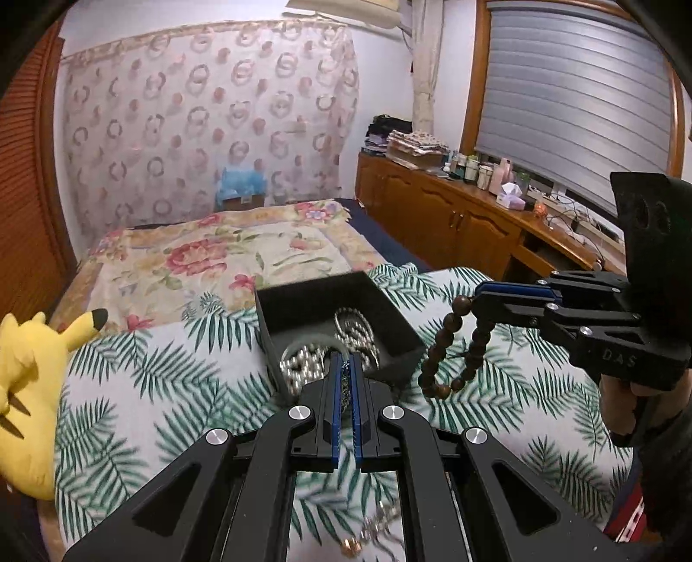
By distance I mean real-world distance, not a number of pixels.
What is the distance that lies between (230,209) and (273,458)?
1822mm

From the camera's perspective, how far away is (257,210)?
1.277 m

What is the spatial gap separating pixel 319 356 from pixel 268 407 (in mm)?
71

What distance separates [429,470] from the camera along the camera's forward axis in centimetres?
5.4

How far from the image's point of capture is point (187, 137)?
135.9 cm

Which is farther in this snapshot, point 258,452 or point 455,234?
point 455,234

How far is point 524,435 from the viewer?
0.690 feet

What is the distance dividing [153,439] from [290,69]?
84.40 inches

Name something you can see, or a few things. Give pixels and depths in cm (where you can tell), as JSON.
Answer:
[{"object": "black open box", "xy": [392, 316], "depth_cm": 27.4}, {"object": "yellow plush toy", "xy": [26, 389]}, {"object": "green pendant", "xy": [345, 385]}, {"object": "brown wooden bead bracelet", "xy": [450, 346]}]

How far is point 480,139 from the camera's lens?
1.510 metres

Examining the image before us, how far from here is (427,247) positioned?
1.634m

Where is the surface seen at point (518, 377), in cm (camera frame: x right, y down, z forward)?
(21.8, 10.5, 27.5)

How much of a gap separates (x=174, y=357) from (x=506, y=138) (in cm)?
200.4

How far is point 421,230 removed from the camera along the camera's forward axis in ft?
5.371

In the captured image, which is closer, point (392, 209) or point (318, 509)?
point (318, 509)

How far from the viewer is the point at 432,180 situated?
1.457 metres

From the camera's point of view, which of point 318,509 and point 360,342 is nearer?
point 318,509

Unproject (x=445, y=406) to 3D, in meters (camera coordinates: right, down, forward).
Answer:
(0.101, 0.114, 0.242)
